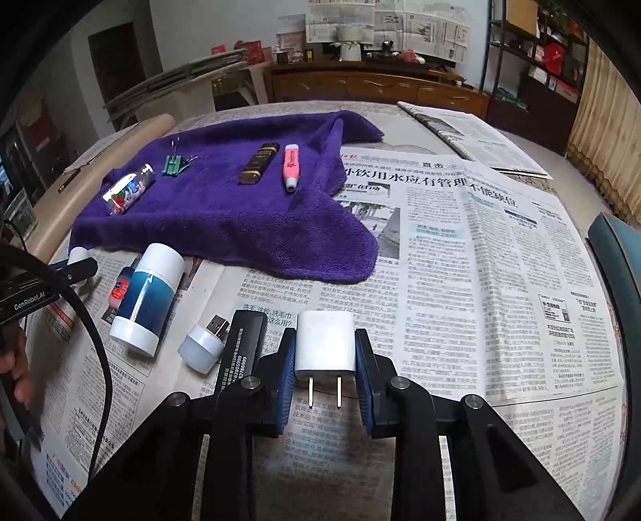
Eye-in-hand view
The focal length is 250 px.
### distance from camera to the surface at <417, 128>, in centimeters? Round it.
Estimated at 33 cm.

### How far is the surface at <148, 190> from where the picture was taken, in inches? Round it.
Roughly 10 in.

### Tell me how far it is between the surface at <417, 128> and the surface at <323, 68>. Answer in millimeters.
Just about 1790 mm.

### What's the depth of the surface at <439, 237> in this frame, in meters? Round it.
It's about 0.18 m away.

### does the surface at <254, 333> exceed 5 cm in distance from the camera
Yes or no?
yes

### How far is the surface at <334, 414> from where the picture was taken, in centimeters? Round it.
11 cm.

